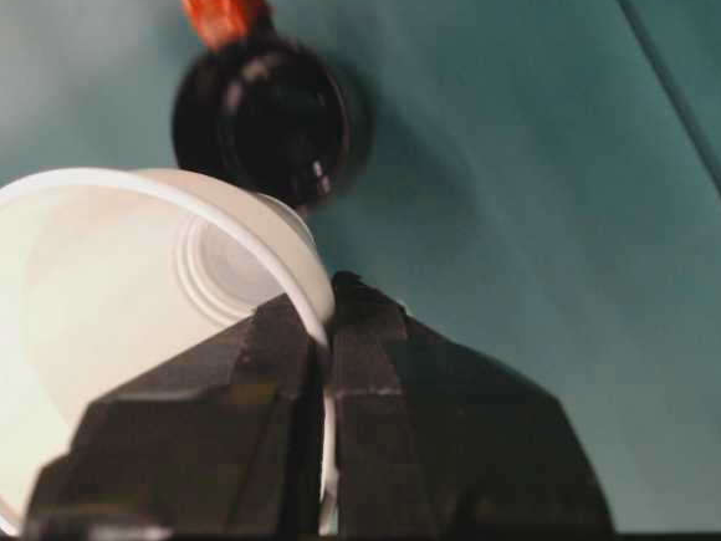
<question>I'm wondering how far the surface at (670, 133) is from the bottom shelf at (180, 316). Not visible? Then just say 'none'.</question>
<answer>none</answer>
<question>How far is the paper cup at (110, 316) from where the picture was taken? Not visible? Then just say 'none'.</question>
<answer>150 mm</answer>
